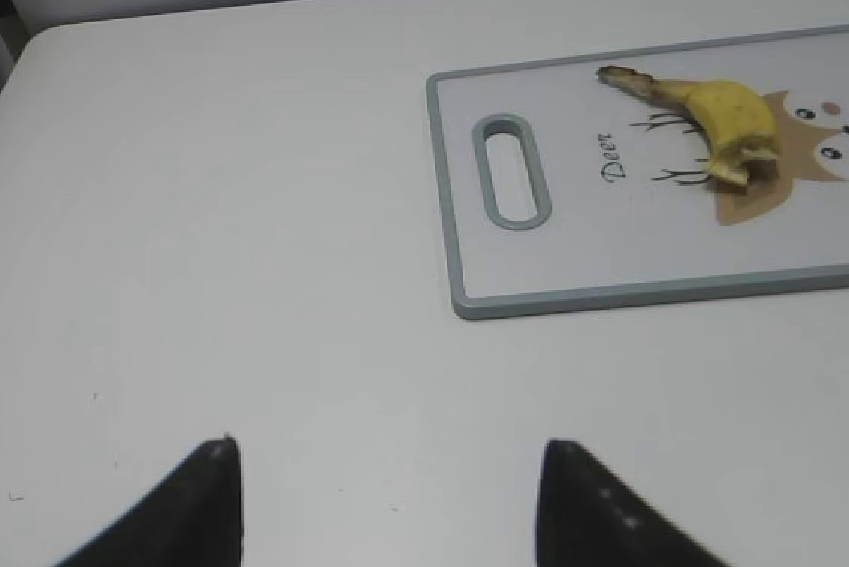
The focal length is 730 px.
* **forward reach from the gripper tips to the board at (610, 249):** 31.7 centimetres
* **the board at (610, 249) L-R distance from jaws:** 13.5 centimetres right
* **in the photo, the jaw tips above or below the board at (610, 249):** below
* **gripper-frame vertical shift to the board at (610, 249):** 5.1 centimetres down
